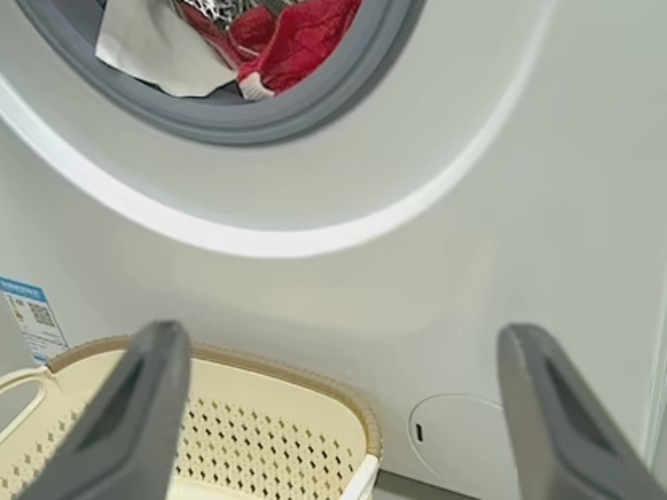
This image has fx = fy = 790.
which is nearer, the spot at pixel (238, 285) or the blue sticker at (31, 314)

spot at pixel (238, 285)

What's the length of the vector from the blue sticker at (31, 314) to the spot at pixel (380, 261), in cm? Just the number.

37.0

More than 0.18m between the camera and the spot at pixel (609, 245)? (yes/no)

yes

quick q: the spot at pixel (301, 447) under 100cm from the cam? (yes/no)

yes

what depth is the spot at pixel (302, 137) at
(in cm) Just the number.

49.3

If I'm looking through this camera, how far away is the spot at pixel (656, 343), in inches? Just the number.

17.1

